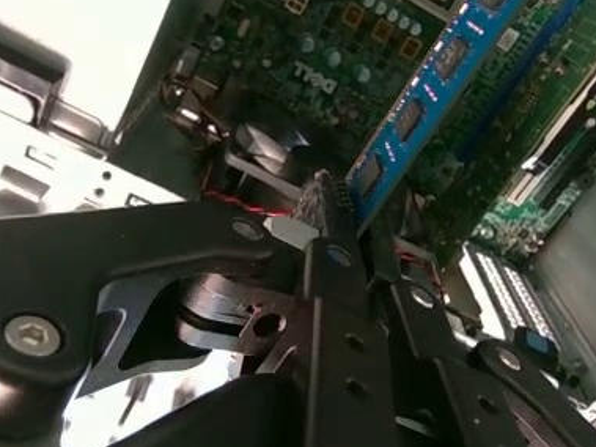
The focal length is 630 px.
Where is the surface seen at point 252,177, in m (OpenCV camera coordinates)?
(-0.017, -0.017, 0.235)

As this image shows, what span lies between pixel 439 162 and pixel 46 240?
31.6 centimetres

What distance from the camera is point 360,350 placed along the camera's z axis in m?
0.096

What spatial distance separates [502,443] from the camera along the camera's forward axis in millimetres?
87

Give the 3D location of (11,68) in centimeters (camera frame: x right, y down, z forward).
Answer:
(-9.5, -5.1, 21.0)

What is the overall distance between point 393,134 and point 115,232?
0.088 meters

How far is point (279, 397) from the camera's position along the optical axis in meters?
0.088

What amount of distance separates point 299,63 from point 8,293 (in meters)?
0.296

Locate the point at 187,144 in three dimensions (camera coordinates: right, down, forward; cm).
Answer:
(-5.0, -3.6, 28.4)

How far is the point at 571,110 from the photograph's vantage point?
0.968 ft

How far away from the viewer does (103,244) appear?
0.317ft

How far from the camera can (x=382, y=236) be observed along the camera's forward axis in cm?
15.7

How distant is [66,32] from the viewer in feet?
0.697

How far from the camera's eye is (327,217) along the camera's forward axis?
0.153 meters

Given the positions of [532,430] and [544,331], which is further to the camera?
[544,331]

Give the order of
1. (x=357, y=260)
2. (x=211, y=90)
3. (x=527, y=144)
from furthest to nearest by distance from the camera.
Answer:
(x=211, y=90) → (x=527, y=144) → (x=357, y=260)

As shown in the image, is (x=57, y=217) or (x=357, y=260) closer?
(x=57, y=217)

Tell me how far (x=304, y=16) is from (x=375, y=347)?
0.280 meters

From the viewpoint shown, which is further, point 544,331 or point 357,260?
point 544,331

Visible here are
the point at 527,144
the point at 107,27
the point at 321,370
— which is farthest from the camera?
the point at 527,144

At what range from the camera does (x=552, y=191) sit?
1.257 feet

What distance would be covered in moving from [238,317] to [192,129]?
195 millimetres

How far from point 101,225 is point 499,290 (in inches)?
11.70
